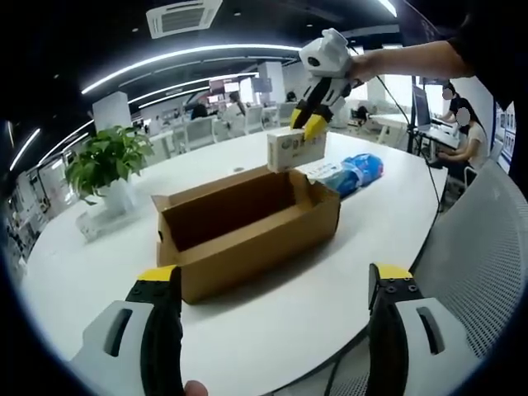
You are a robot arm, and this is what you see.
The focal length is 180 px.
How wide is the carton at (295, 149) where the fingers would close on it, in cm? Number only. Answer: 6.2
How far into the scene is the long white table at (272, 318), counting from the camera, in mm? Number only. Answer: 188
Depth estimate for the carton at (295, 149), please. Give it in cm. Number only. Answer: 27.6
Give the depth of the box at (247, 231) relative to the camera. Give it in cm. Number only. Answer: 34.8
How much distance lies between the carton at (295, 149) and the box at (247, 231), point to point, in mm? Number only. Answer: 187
